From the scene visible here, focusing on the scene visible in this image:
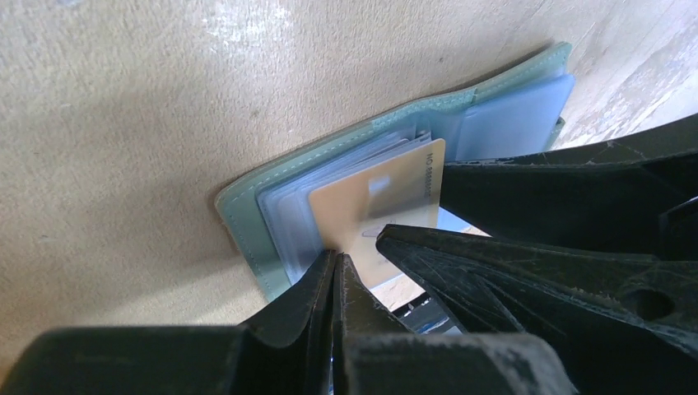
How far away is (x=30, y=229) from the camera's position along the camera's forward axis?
0.278ft

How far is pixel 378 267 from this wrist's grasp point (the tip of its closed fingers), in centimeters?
3.1

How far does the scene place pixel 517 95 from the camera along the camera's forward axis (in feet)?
0.491

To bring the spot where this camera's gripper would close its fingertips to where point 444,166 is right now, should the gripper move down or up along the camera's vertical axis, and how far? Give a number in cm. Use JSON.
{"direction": "up", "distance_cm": 3.8}

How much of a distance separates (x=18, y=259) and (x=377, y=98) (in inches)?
4.29

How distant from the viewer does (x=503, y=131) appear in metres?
0.158

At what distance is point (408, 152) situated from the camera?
13.0 centimetres

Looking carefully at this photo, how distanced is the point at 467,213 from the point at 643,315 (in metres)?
0.079

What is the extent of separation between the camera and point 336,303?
9.0 cm

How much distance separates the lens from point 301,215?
4.95 inches

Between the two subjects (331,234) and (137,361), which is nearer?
(137,361)

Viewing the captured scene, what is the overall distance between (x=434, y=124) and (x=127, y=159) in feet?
0.337

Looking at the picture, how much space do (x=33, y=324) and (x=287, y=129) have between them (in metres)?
0.094

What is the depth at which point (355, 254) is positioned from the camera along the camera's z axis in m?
0.156

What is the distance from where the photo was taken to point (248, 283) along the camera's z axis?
5.81 inches

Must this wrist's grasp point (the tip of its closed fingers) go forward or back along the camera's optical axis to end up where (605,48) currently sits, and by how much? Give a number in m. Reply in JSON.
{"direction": "forward", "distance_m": 0.037}

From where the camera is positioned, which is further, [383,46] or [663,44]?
[663,44]

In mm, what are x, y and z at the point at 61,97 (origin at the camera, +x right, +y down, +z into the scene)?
(-60, -21, 71)

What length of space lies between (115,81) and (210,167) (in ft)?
0.106

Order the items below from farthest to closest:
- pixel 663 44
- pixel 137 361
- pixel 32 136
pixel 663 44 > pixel 32 136 > pixel 137 361

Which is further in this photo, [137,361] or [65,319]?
[65,319]

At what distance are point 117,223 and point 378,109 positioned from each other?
87 millimetres

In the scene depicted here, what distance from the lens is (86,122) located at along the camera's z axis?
76 millimetres

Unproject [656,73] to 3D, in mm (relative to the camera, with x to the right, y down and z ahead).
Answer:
(217, -91, 252)

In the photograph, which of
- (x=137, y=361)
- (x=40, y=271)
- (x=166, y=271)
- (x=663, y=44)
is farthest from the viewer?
(x=663, y=44)

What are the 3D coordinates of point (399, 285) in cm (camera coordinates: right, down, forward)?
(3.2, 5.9, 24.9)

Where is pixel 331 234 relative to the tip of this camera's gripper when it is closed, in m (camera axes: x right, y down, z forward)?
(-0.001, -0.011, -0.009)
